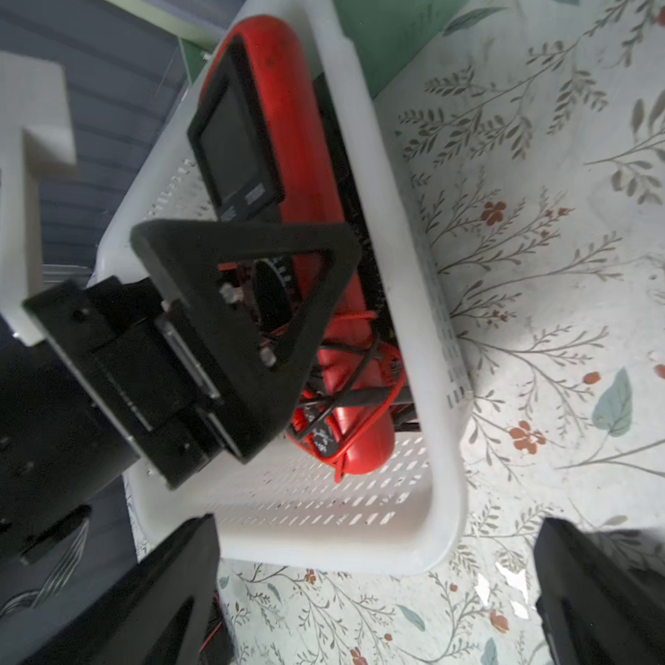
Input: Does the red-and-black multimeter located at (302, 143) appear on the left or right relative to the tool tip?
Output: left
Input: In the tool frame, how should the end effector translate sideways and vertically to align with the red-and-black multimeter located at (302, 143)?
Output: left 34 mm and up 82 mm
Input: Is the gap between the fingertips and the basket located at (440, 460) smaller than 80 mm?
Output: yes
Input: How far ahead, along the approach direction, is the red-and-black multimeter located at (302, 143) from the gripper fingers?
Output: about 111 mm
